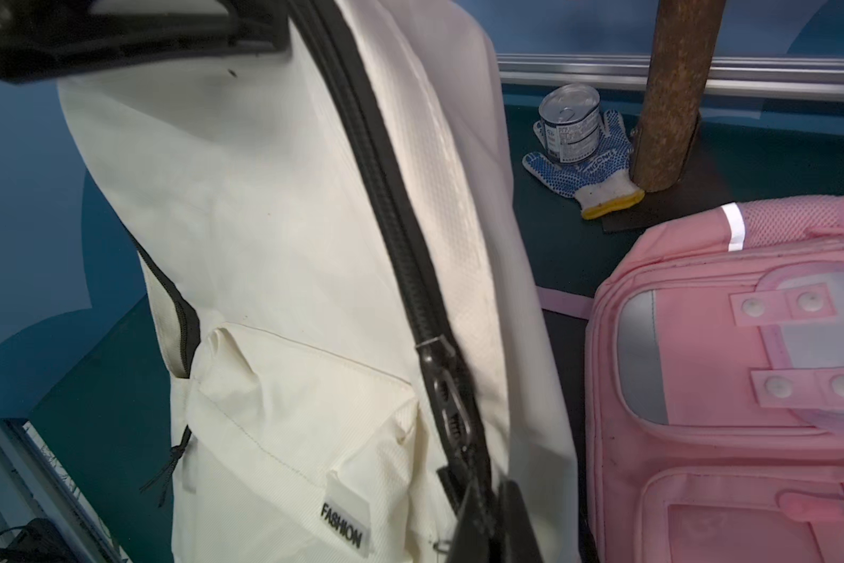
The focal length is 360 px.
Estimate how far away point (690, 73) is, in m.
0.335
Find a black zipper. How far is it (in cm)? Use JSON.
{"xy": [393, 214], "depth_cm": 9.0}
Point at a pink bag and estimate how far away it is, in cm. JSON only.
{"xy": [788, 336], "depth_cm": 25.8}
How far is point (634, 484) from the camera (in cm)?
26.2
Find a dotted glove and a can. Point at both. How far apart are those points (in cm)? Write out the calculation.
Dotted glove: at (592, 181), depth ~ 47.3 cm
Can: at (568, 110), depth ~ 48.0 cm
Gap across the image ~ 9.6 cm
Depth gap = 48.0 - 47.3 = 0.7 cm
Distance = sqrt(gap across the image**2 + depth gap**2) = sqrt(9.6**2 + 0.7**2) = 9.6 cm
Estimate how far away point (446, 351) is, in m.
0.093
